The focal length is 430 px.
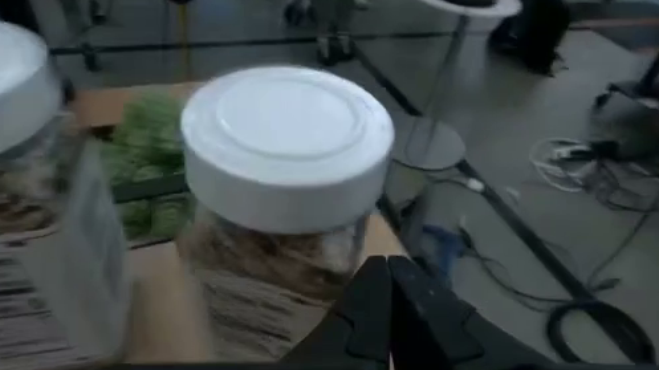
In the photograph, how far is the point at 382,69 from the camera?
95.78 inches

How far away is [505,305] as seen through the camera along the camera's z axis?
4.254 ft

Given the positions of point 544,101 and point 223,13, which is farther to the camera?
point 223,13

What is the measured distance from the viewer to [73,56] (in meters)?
2.153

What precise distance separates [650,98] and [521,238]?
130.4cm

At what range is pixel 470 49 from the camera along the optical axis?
2.795 metres

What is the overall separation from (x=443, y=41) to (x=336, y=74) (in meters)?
0.941

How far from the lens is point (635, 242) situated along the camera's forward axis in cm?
155.7

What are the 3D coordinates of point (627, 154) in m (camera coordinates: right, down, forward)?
(1.410, -0.145, 1.972)

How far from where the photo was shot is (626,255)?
59.05 inches

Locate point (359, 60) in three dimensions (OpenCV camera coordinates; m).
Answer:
(0.176, -0.711, 2.491)

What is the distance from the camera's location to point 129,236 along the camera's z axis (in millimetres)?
267

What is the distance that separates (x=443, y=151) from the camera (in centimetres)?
186.5

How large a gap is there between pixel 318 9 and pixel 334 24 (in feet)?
0.364

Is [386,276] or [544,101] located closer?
[386,276]

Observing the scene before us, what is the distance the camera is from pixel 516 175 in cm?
180.7

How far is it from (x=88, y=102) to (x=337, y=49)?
2.030 m

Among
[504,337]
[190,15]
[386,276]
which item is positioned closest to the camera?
[504,337]

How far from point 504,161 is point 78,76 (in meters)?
1.962

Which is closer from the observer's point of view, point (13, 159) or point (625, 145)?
point (13, 159)

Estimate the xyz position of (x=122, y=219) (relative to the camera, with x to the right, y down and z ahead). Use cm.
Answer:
(-12.9, 2.2, 27.3)

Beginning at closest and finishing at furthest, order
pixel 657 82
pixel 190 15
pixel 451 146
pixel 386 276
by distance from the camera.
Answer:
1. pixel 386 276
2. pixel 451 146
3. pixel 657 82
4. pixel 190 15

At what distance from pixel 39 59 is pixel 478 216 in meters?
1.623
